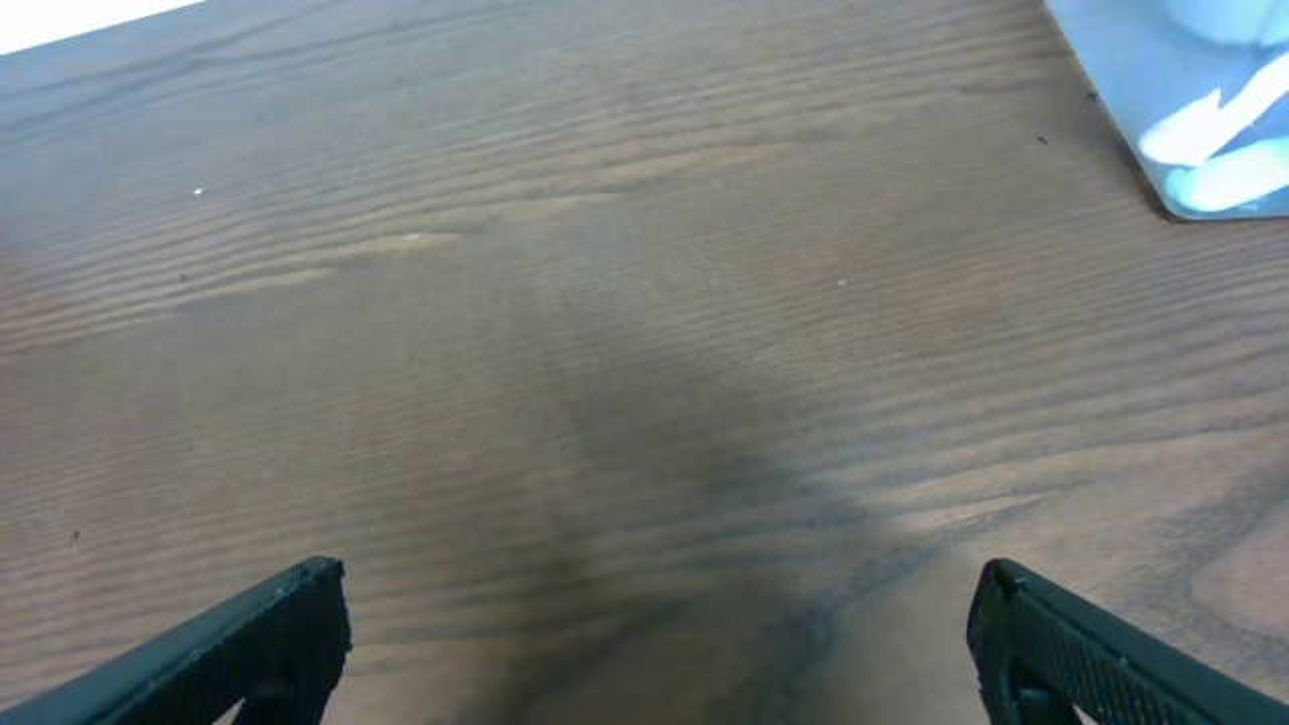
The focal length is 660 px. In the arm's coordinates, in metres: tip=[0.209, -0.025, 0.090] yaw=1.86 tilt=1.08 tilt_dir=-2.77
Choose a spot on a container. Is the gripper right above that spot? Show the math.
Container: pixel (1209, 121)
Going straight down, the gripper lands at: (699, 703)
Offset right in the picture ≈ 0.204 m
Offset up in the picture ≈ 0.191 m
Picture right, in the arm's axes = (cos(yaw), sin(yaw)) = (cos(1.86), sin(1.86)) = (-0.285, 0.958)
Picture up, in the arm's axes = (-sin(yaw), cos(yaw)) = (-0.958, -0.285)
Move = offset right × picture right + offset up × picture up = 0.204 × (-0.285, 0.958) + 0.191 × (-0.958, -0.285) = (-0.241, 0.141) m
New position = tip + move = (0.209, -0.025) + (-0.241, 0.141) = (-0.032, 0.116) m
Distance to move = √((-0.241)² + 0.141²) = 0.279 m
Lined up (within 0.02 m)? 0.279 ≥ 0.02, so no
